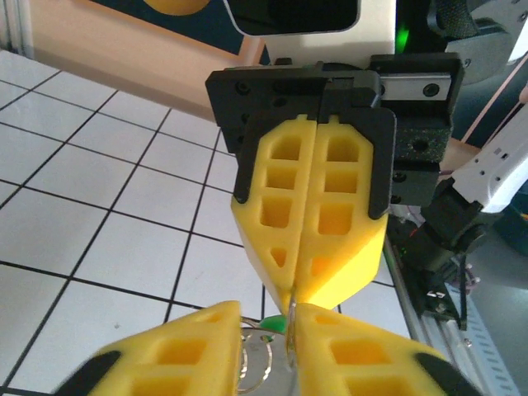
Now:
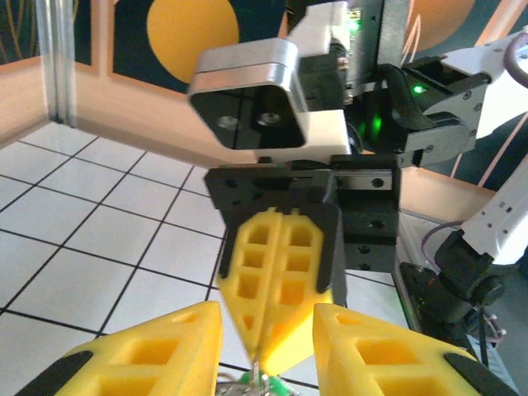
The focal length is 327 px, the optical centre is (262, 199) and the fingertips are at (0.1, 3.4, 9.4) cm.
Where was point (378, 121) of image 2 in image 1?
[404, 34]
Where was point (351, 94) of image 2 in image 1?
out of view
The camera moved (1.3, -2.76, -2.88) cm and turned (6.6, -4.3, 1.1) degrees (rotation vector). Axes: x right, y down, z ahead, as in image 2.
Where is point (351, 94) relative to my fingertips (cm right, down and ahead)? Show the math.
Match in image 1: out of view, so can't triangulate
Depth: about 20.1 cm
Right of the camera = (x - centre x) * depth / focal length = (351 - 262) * 20.1 / 327 = 5.5 cm
Down from the camera = (y - centre y) * depth / focal length = (94 - 199) * 20.1 / 327 = -6.5 cm
Offset = (right, down, depth) - fingertips = (5.5, -6.5, 20.1) - (0.1, 3.4, 9.4) = (5.4, -9.9, 10.7) cm
Between the fingers? no
